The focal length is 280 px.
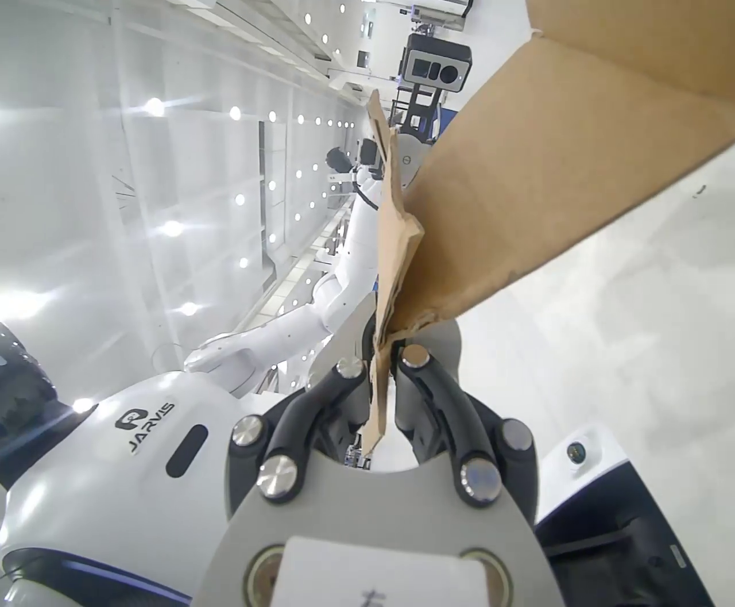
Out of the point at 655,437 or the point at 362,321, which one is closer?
the point at 362,321

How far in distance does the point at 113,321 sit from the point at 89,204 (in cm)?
140.7

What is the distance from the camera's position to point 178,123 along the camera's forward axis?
11.896 feet

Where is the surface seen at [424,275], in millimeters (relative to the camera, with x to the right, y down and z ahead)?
(15, -5, 93)

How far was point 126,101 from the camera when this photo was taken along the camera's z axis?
9.587ft

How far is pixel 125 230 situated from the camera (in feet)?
10.429

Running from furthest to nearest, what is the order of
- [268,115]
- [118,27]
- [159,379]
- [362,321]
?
[268,115] → [118,27] → [159,379] → [362,321]

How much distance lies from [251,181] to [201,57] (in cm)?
199.2

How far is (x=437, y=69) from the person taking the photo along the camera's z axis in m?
0.268

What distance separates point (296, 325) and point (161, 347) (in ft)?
14.974

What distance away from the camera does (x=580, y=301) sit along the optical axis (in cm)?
31.5

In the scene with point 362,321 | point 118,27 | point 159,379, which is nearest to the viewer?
point 362,321

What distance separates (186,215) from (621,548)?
16.958 ft

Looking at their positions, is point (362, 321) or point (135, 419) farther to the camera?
point (135, 419)

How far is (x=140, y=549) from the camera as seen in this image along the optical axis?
23.9 cm

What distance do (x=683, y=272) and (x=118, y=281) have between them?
4.604 meters

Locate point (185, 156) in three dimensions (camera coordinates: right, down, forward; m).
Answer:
(-2.858, -1.957, 3.809)

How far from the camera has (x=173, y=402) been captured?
1.137 feet

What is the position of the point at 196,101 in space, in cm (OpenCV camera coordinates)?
(-272.9, -278.7, 381.1)

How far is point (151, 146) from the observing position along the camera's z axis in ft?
10.893

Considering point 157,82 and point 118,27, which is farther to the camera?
point 157,82

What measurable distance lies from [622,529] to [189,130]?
543.5 cm

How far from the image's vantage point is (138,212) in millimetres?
3310
